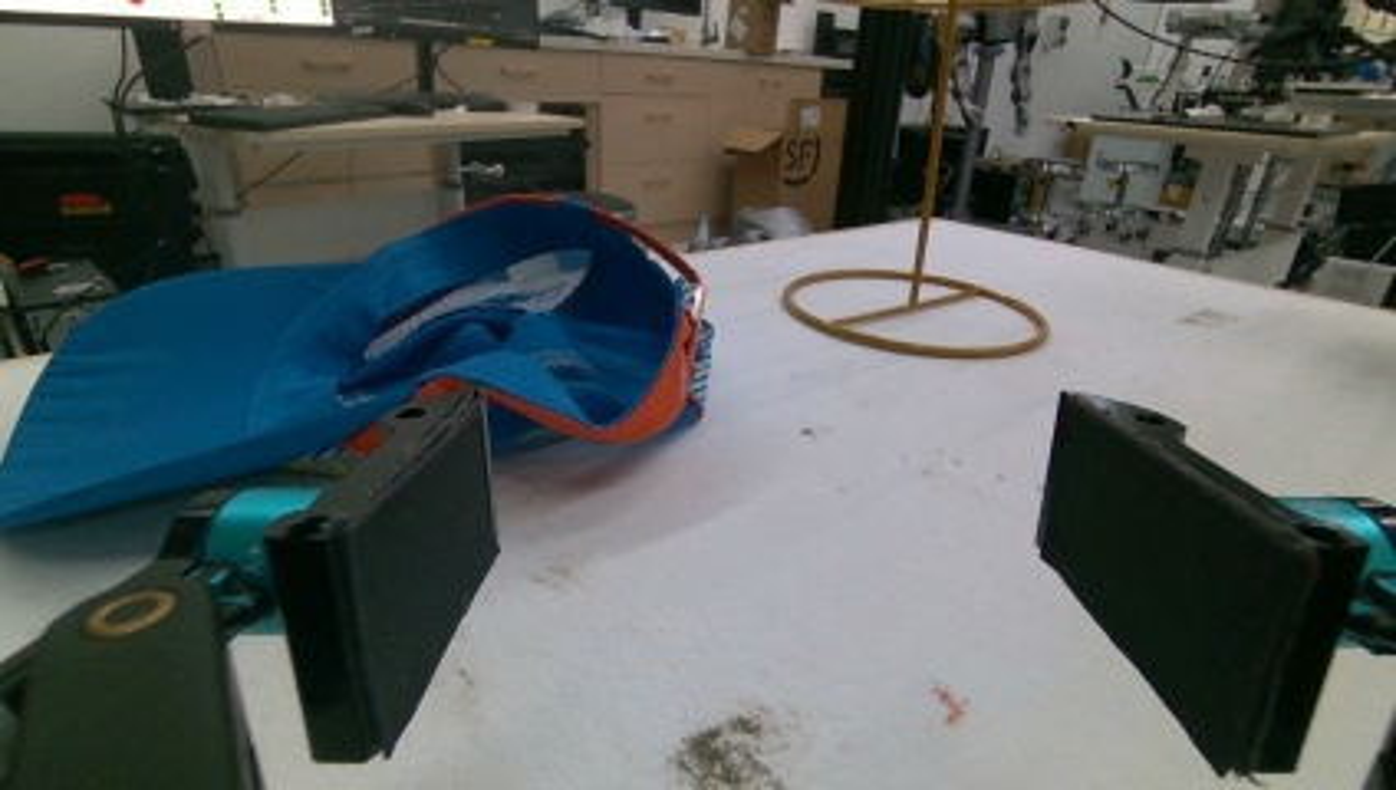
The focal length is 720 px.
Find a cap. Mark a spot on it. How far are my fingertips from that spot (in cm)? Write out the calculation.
Where the fingertips would meet: at (759, 442), depth ≈ 11.4 cm
Cap: at (409, 353), depth ≈ 28.5 cm
Forward = object depth - fingertip depth = 28.5 - 11.4 = 17.1 cm
Right of the fingertips ≈ -12.5 cm
Down from the fingertips ≈ -2.4 cm
Distance = √(forward² + right² + down²) = √(17.1² + (-12.5)² + (-2.4)²) = 21.3 cm
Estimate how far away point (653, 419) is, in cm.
25.0
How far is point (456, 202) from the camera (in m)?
1.934
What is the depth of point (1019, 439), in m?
0.299
